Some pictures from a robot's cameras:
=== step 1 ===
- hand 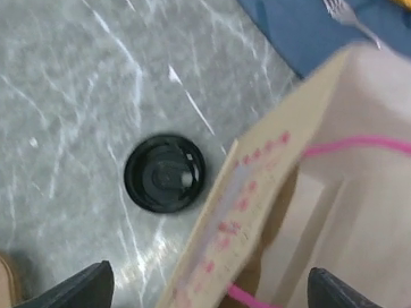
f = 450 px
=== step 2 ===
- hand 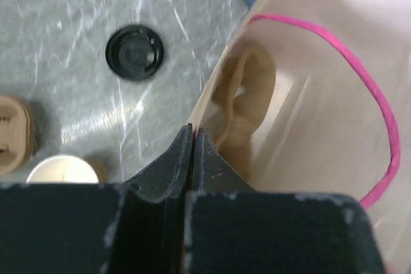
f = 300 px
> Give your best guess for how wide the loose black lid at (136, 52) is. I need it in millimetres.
around 88 millimetres
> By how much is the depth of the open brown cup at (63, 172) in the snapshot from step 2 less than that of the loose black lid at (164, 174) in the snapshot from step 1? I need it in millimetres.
97 millimetres
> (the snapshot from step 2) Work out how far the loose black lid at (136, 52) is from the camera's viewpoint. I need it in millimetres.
around 465 millimetres
